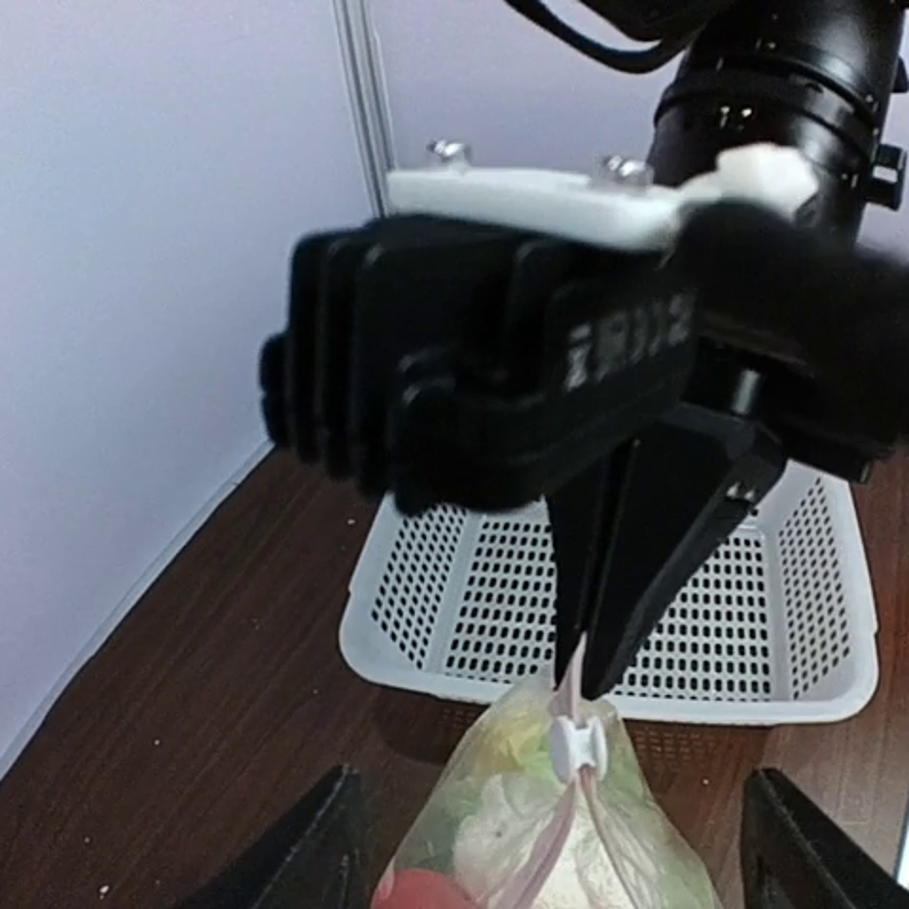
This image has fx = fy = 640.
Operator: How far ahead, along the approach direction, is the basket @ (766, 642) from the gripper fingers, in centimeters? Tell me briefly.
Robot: 31.5 cm along the approach axis.
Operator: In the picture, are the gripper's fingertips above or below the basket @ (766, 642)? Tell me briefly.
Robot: In the picture, the gripper's fingertips are below the basket @ (766, 642).
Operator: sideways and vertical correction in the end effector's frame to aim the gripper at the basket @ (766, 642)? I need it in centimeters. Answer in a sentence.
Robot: Move the gripper 16.7 cm right and 23.0 cm down.
